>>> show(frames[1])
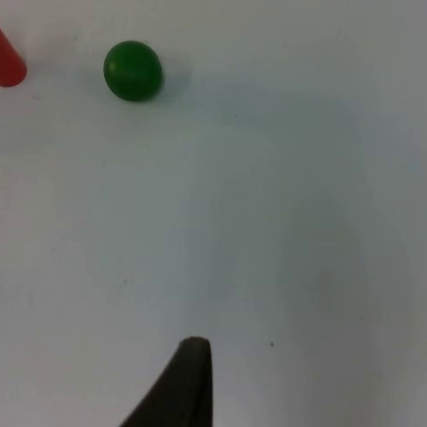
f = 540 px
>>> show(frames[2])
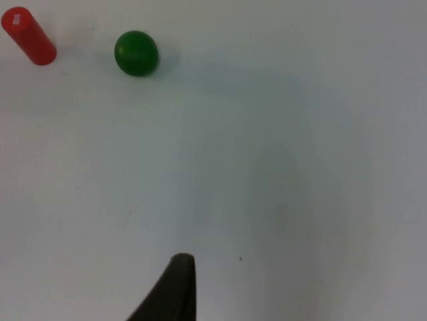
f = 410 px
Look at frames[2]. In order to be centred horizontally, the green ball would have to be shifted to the right.
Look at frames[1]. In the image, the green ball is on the left.
